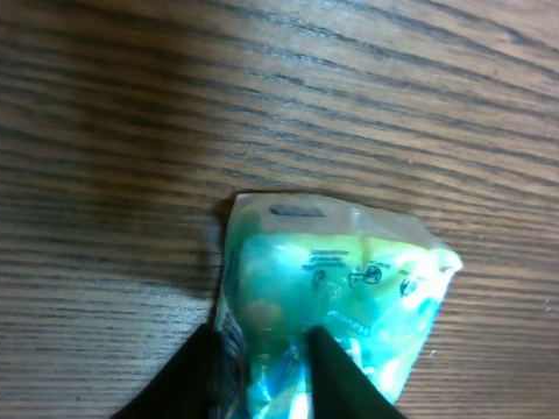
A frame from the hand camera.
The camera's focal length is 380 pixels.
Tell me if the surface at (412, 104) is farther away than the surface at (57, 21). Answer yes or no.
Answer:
Yes
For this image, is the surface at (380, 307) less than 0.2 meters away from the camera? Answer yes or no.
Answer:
Yes
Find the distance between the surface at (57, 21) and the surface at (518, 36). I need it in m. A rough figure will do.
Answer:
0.10 meters
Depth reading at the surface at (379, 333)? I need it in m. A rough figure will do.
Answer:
0.09 meters
